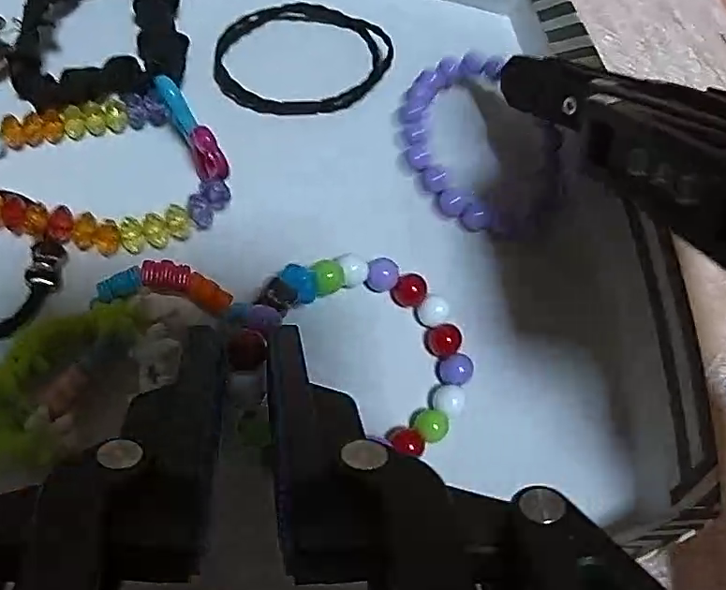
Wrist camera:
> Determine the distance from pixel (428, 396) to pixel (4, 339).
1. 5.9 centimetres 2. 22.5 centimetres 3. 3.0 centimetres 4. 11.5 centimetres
4
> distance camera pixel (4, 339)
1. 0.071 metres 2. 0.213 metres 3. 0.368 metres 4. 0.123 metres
4
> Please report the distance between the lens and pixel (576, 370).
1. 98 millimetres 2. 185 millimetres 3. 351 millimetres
2
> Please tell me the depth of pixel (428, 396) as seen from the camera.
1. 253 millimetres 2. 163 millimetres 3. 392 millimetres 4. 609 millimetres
2
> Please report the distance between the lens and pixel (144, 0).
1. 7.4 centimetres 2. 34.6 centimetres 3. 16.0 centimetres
3
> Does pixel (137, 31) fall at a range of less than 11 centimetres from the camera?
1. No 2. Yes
1
